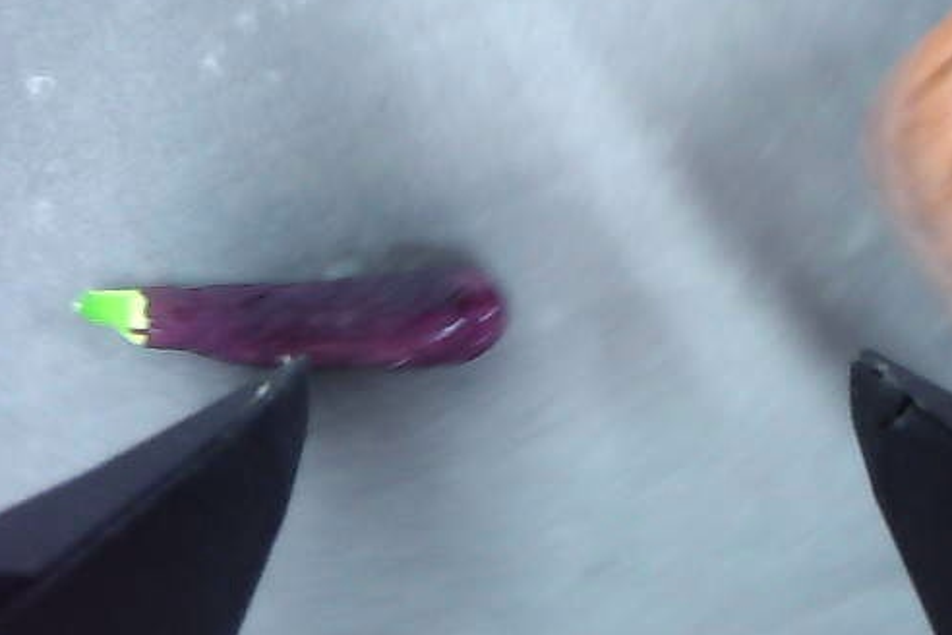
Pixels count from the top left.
The gap between the jaw tips and the eggplant seen at (316, 318) is about 251 mm.
